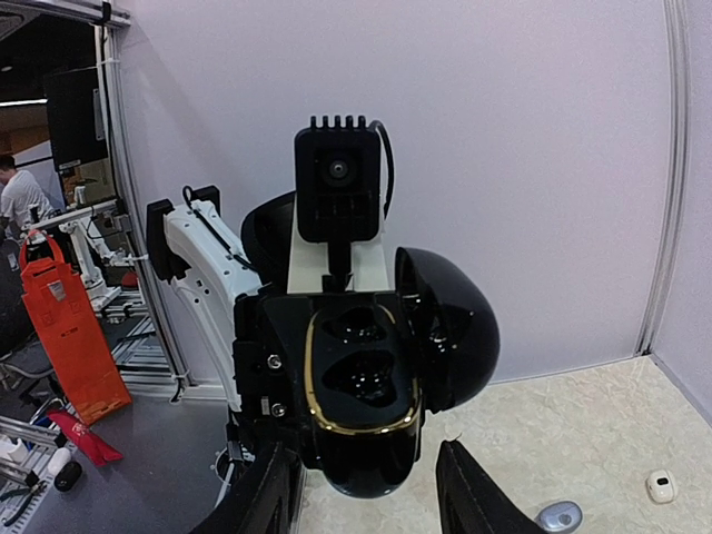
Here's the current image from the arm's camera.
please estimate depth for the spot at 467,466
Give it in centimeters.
7.5 centimeters.
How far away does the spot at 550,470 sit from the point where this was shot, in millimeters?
453 millimeters.
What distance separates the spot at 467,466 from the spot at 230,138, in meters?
0.585 meters.
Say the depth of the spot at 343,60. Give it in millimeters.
510 millimeters.
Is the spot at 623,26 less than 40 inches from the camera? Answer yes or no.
Yes.
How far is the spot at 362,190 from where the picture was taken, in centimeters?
15.4 centimeters.
